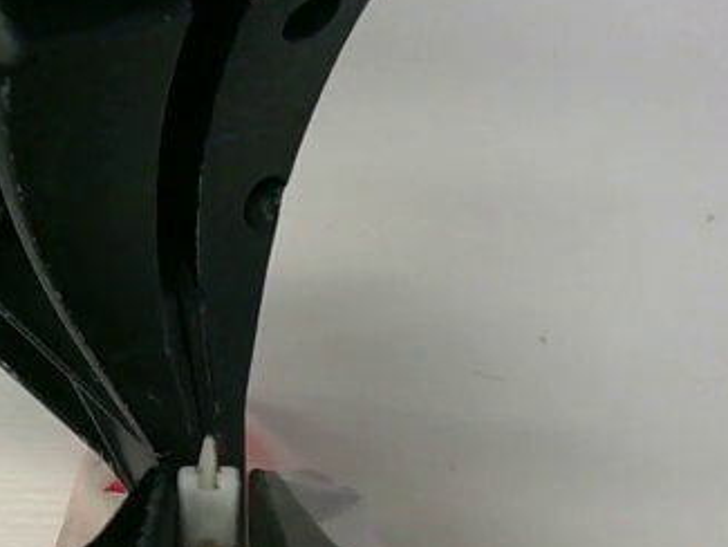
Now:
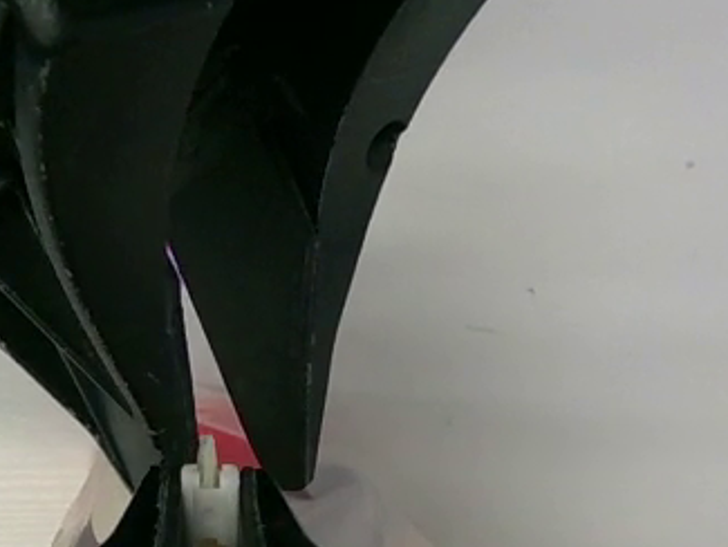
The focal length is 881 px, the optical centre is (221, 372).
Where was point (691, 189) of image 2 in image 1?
[709, 241]
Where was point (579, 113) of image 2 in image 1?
[599, 160]
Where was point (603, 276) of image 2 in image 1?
[616, 326]
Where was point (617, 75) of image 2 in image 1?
[639, 123]
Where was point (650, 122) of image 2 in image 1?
[671, 172]
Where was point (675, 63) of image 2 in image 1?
[699, 114]
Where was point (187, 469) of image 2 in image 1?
on the gripper
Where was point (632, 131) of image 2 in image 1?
[652, 180]
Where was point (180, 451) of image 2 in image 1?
moved
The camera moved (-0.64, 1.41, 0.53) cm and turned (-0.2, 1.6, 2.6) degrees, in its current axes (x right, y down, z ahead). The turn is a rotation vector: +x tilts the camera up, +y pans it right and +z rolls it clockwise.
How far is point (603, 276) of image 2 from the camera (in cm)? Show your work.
In image 1: (616, 326)
Lens distortion: small
Corrected for the turn = (616, 326) rotated by (0.2, -1.6, -2.6) degrees = (584, 306)
Parallax in y = 306 - 276 = 30 px
Pixels from centre = 306 - 372 = -66 px
Depth = (focal length · move down - pixels from centre · move ahead) / parallax = (881 · 1.41 - (-66) · 0.53) / 30 = (1242.21 - (-34.98)) / 30 = 1277.19 / 30 = 42.6 cm
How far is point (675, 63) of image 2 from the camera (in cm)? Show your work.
In image 1: (699, 114)
Lens distortion: small
Corrected for the turn = (699, 114) rotated by (0.2, -1.6, -2.6) degrees = (656, 94)
Parallax in y = 94 - 63 = 31 px
Pixels from centre = 94 - 372 = -278 px
Depth = (focal length · move down - pixels from centre · move ahead) / parallax = (881 · 1.41 - (-278) · 0.53) / 31 = (1242.21 - (-147.34)) / 31 = 1389.55 / 31 = 44.8 cm
